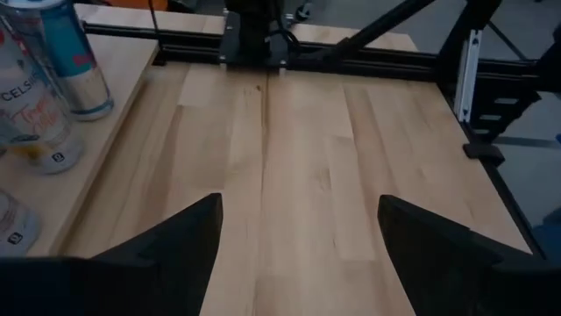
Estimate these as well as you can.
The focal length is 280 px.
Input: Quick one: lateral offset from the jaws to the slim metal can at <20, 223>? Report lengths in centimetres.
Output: 23.0 cm to the left.
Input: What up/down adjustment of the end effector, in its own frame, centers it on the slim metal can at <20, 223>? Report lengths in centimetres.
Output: 7.4 cm down.
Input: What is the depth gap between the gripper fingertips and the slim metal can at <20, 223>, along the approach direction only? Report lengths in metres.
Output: About 0.106 m.
